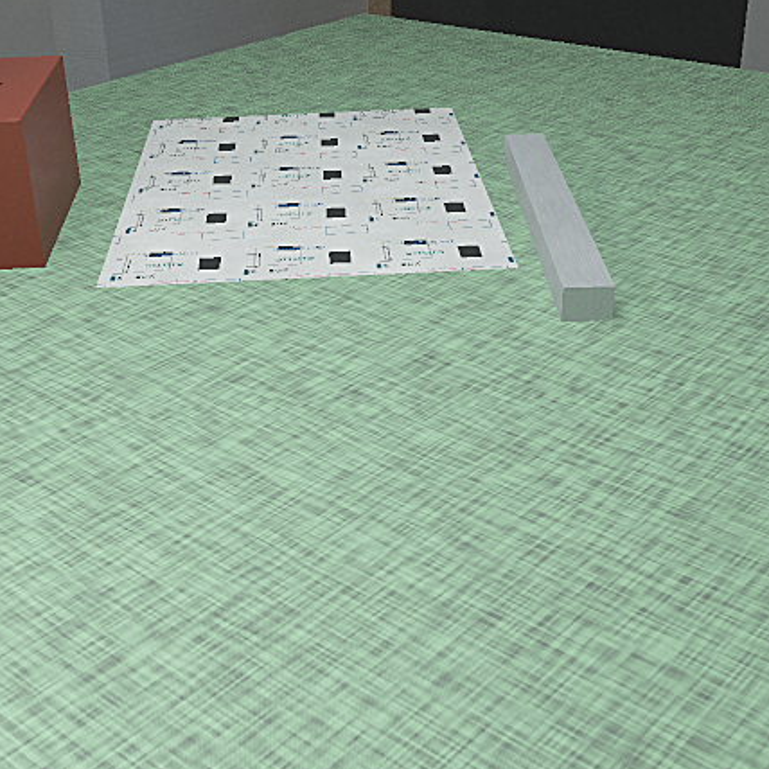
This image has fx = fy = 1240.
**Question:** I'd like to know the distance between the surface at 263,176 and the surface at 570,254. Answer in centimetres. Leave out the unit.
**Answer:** 24

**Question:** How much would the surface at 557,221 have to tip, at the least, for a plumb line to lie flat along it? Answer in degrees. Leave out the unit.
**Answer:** 90

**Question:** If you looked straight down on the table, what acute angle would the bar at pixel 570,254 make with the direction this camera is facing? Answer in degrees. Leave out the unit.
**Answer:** 1

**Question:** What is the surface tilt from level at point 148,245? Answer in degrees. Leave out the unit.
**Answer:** 0

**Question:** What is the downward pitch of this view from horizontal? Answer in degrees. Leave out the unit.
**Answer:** 28

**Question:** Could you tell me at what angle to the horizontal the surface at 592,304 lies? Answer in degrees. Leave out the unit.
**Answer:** 90

